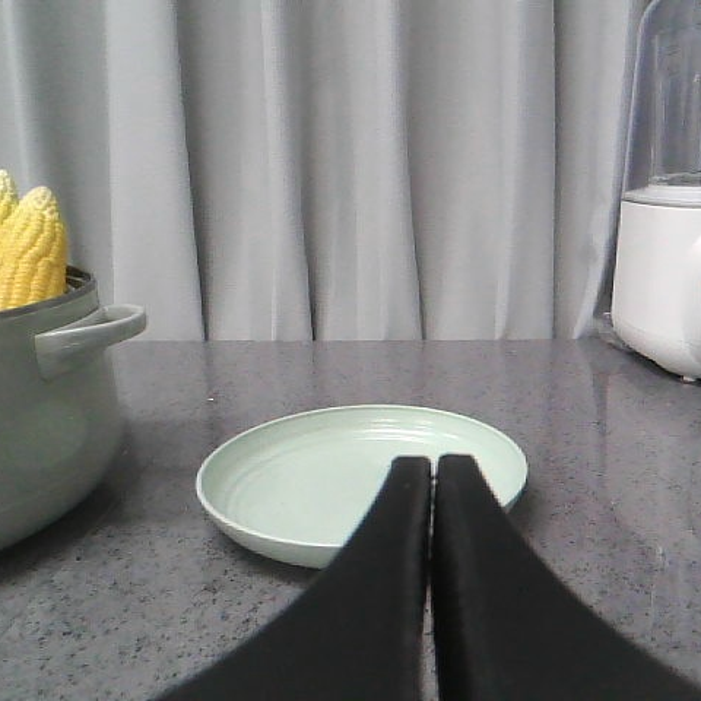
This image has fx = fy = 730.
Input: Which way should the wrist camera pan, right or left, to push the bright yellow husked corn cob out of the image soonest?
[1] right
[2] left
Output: 1
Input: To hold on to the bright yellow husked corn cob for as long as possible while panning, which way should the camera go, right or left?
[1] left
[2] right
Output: 1
